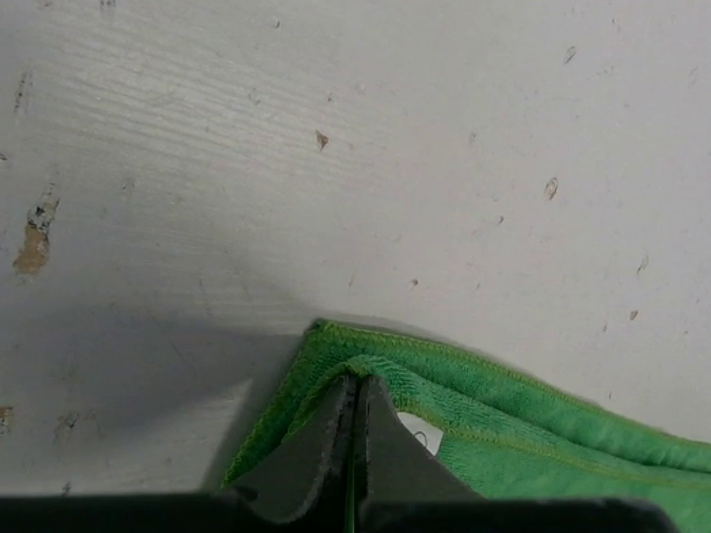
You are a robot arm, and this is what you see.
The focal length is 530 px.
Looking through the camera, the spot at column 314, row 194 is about 14 cm away.
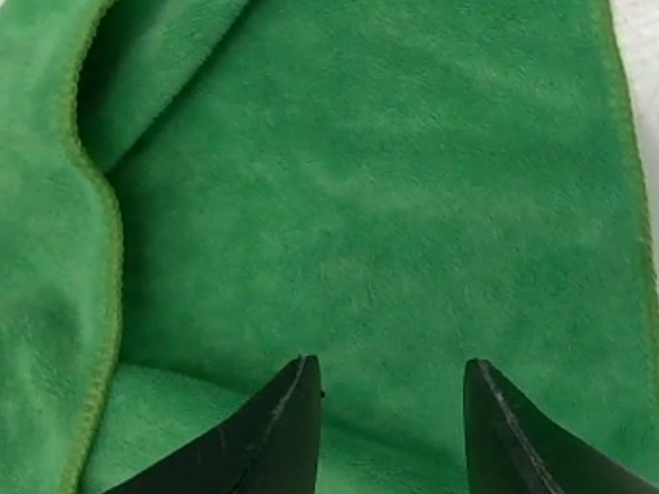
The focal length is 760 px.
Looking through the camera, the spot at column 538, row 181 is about 21 cm away.
